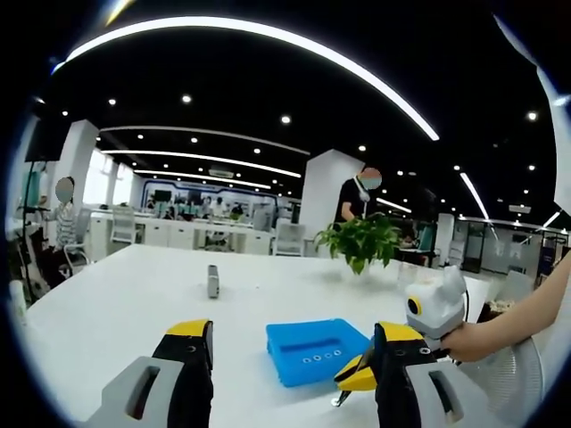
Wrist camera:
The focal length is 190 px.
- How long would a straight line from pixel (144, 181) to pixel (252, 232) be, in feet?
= 17
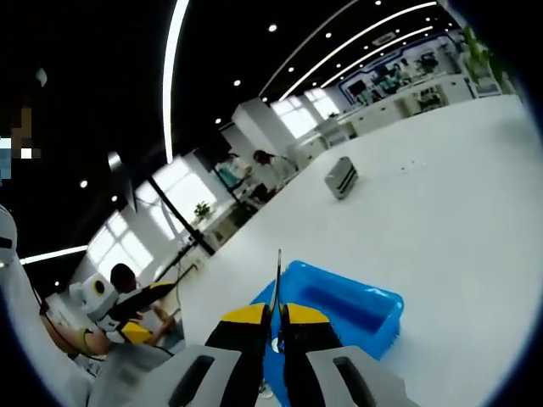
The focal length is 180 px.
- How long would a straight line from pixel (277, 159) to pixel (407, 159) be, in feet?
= 6
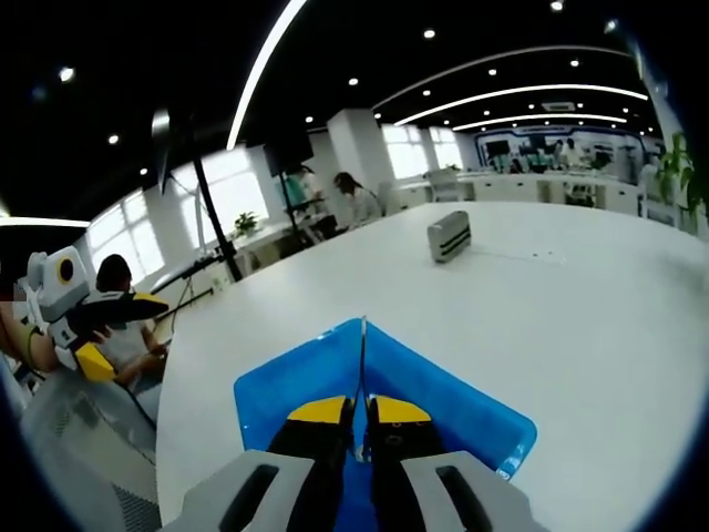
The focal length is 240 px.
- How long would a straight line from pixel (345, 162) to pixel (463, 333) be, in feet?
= 14
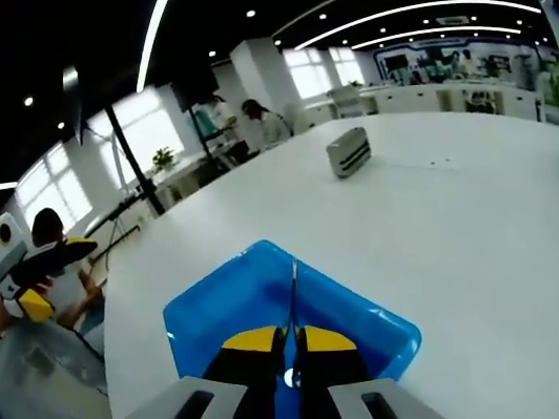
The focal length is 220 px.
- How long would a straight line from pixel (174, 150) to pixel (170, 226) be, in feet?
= 13
